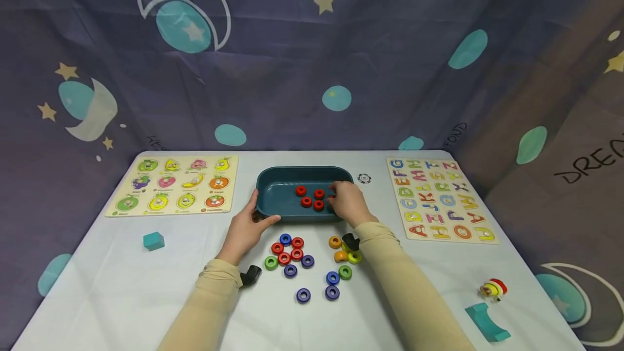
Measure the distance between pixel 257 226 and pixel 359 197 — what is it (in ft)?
0.731

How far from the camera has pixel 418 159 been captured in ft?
2.376

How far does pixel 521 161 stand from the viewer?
534 millimetres

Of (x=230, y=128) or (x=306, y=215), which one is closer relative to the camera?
(x=306, y=215)

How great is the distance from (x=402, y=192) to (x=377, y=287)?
0.290 meters

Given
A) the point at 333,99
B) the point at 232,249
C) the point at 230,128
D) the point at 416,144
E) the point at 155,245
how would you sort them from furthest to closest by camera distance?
1. the point at 416,144
2. the point at 230,128
3. the point at 333,99
4. the point at 155,245
5. the point at 232,249

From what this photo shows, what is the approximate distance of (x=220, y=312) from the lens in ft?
1.278

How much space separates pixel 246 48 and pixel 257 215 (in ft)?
1.359

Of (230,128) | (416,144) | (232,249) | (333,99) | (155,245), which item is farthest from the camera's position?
(416,144)

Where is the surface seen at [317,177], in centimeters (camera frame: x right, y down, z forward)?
(3.8, 0.8, 66.4)

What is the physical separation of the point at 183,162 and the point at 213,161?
0.086 metres

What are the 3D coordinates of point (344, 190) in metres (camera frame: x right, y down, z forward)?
(0.085, 0.036, 0.491)

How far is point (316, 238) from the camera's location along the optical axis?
54.0 centimetres

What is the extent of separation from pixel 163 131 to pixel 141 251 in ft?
1.201

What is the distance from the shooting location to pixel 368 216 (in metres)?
0.444

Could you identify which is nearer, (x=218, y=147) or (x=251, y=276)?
(x=251, y=276)

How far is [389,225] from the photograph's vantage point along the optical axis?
22.29 inches

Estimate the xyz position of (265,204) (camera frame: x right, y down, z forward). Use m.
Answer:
(-0.102, 0.085, 0.589)

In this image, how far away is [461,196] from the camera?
0.631 meters

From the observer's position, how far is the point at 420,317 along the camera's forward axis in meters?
0.348

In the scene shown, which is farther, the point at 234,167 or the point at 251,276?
the point at 234,167

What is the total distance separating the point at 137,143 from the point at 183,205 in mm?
283

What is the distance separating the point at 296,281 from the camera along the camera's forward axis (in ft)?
1.572
